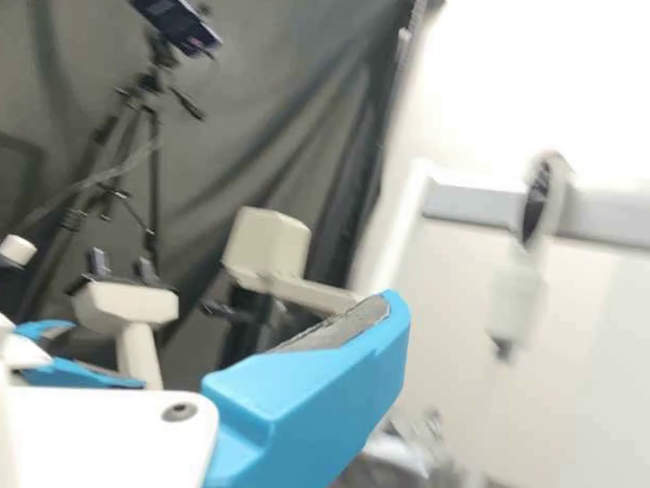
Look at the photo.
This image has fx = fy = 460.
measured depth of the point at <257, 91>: 113.5 centimeters
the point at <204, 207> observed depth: 110.4 centimeters
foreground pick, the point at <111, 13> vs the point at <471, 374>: the point at <111, 13>
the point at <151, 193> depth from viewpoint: 98.5 centimeters
